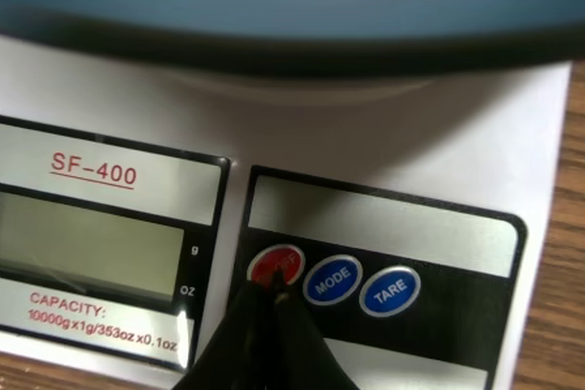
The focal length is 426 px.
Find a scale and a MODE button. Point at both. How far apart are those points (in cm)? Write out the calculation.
Scale: at (25, 85), depth ≈ 10.9 cm
MODE button: at (332, 278), depth ≈ 10.5 cm
Offset in the image plane ≈ 9.2 cm
Depth offset = 10.9 − 10.5 = 0.4 cm
Straight-line distance = √(offset in the image plane² + depth offset²) = √(9.2² + 0.4²) = 9.2 cm
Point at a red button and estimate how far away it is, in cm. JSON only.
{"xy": [276, 262], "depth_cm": 10.5}
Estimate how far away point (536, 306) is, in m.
0.120
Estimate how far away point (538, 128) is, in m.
0.103
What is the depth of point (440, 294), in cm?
10.3
